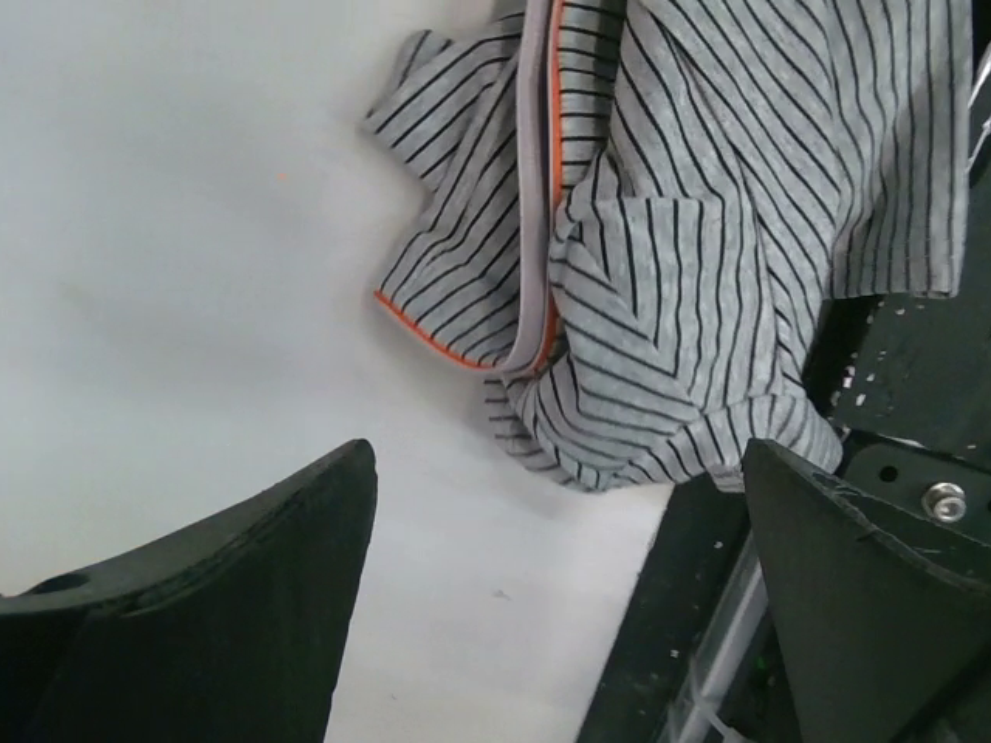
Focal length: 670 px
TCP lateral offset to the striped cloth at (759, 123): Right: 52 millimetres
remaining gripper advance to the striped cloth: 81 millimetres
